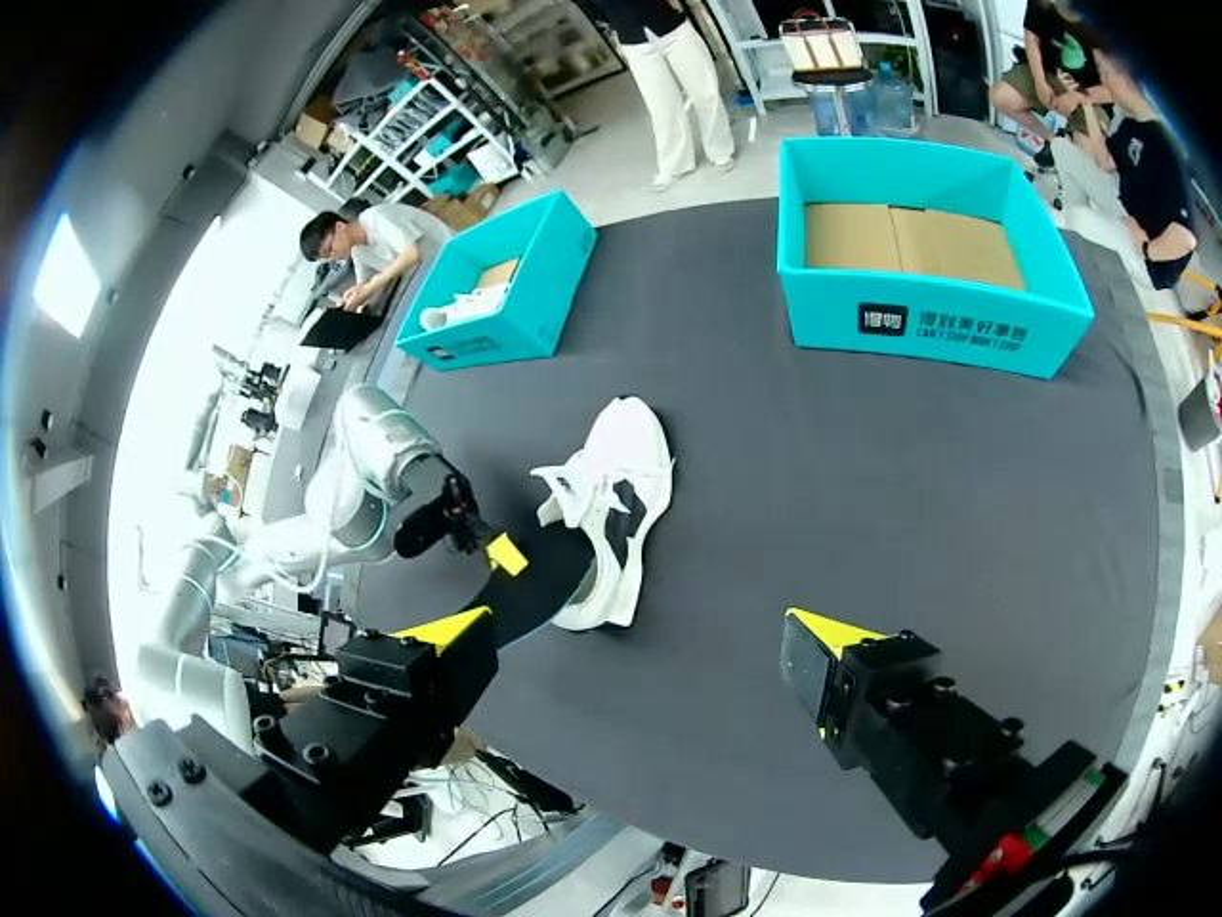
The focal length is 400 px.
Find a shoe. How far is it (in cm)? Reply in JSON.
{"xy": [613, 488], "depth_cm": 44.0}
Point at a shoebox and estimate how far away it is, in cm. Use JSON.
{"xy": [537, 247], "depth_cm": 57.8}
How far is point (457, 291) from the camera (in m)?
0.825
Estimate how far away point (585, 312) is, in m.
0.656
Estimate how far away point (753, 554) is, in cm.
42.4
